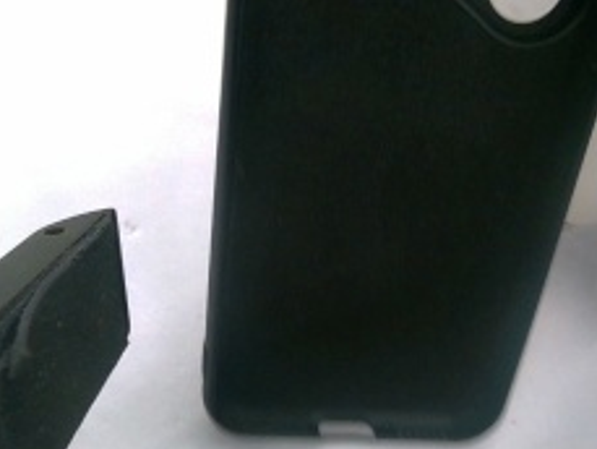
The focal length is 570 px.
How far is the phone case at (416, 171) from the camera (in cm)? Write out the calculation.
True span: about 7.5 cm
Opposite edges: (217, 159), (573, 182)
Span in the image = sqrt((573 - 217)^2 + (182 - 159)^2) = 357 px
Distance from the camera = focal length * true span / span in the image = 570 * 7.5 / 357 = 12.0 cm
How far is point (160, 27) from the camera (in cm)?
25.8
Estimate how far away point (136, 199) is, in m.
0.194
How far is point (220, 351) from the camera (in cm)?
13.3
